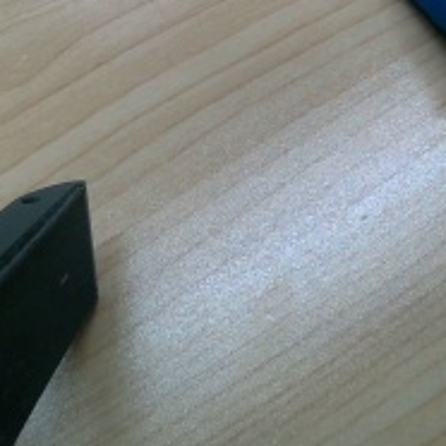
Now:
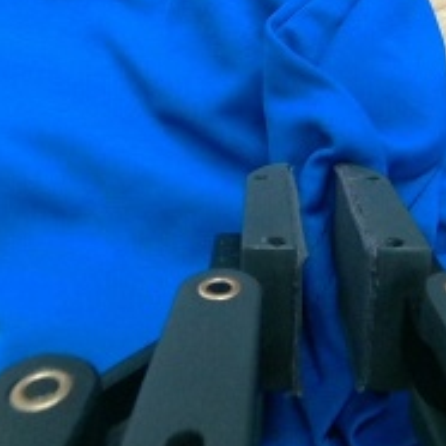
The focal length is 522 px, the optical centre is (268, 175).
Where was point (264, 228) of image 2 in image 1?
moved
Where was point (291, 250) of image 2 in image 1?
moved
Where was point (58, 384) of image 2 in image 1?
on the gripper
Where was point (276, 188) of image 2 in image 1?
moved
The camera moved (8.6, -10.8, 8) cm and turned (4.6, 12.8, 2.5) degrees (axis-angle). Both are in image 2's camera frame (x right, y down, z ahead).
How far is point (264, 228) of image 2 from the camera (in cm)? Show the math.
Same point in image 1: it moved, so can't triangulate
Estimated depth ≈ 7.9 cm
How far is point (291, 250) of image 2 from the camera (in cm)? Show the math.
Same point in image 1: it moved, so can't triangulate
Estimated depth ≈ 7.3 cm
